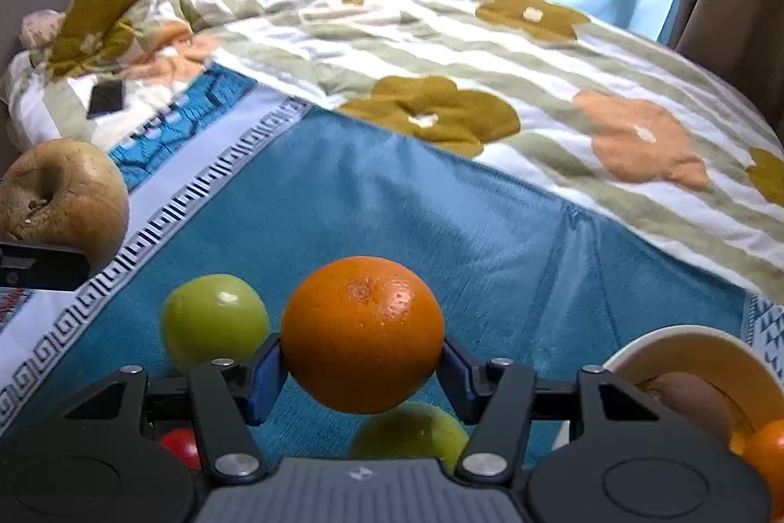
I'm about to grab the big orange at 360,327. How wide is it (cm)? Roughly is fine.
about 5 cm

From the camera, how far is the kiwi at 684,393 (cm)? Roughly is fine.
about 15 cm

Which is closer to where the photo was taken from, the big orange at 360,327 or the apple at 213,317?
the big orange

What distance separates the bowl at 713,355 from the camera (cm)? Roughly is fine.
about 17 cm

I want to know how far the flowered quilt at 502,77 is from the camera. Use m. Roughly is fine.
about 0.71 m

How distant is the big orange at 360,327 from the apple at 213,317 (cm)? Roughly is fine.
about 9 cm

